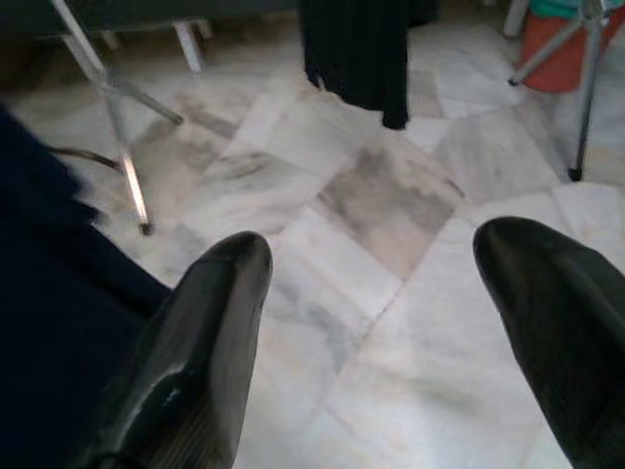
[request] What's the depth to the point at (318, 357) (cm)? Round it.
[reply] 74 cm
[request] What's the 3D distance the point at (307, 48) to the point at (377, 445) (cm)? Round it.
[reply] 83 cm
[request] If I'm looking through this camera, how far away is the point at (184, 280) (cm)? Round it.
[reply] 7 cm
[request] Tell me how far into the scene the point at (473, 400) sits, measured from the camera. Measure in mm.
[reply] 666 mm
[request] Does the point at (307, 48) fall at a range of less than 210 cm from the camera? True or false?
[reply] True
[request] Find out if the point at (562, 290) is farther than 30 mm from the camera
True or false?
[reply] True
